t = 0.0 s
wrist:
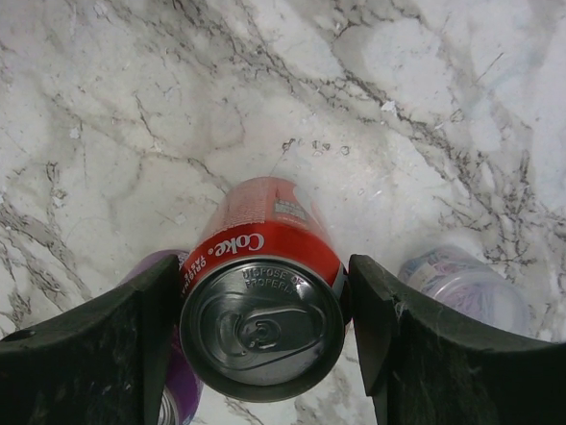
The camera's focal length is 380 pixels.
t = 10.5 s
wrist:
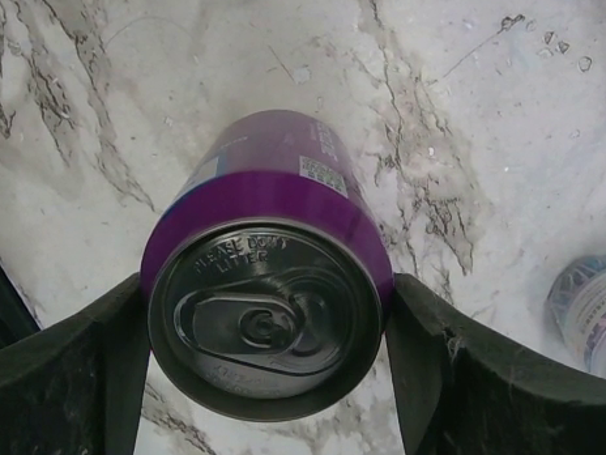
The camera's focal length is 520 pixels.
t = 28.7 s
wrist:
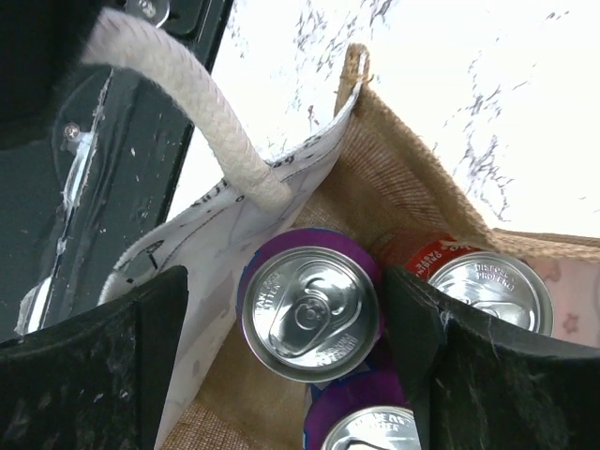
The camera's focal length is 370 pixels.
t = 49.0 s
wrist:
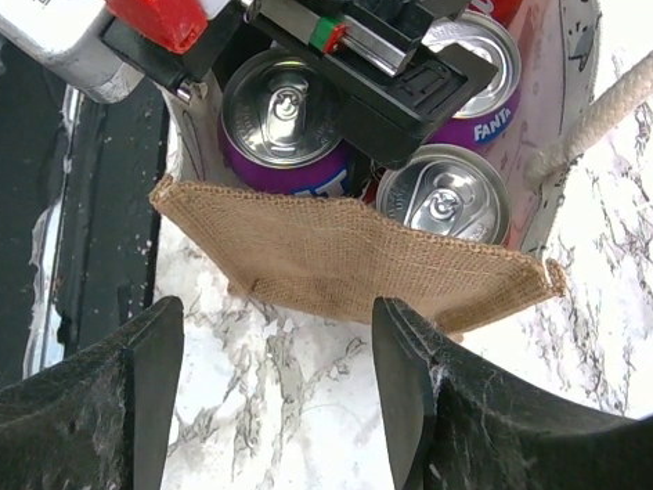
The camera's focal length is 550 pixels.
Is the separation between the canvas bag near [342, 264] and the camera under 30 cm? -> yes
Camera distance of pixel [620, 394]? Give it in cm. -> around 31.1 cm
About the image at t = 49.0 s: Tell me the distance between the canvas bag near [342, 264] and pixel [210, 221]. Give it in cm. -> around 5.6 cm
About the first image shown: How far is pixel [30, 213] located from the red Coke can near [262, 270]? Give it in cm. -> around 20.2 cm
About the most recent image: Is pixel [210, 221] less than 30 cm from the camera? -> yes
